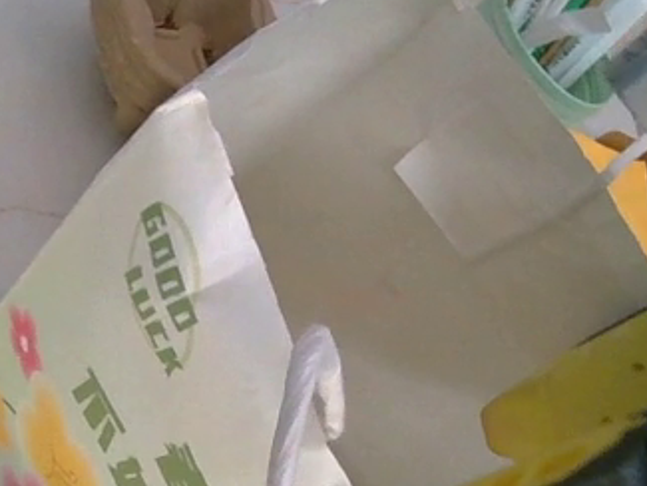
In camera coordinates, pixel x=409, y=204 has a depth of 26.2 centimetres.
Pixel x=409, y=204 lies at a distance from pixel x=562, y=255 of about 5.2 centimetres.
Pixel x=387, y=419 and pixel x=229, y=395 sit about 15.9 centimetres from each other.
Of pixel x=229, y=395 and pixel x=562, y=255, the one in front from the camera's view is pixel x=229, y=395.
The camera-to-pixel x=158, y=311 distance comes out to 16.7 centimetres.
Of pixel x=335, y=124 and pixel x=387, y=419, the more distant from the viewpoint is pixel x=387, y=419.
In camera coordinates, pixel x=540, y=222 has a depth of 23.9 centimetres.
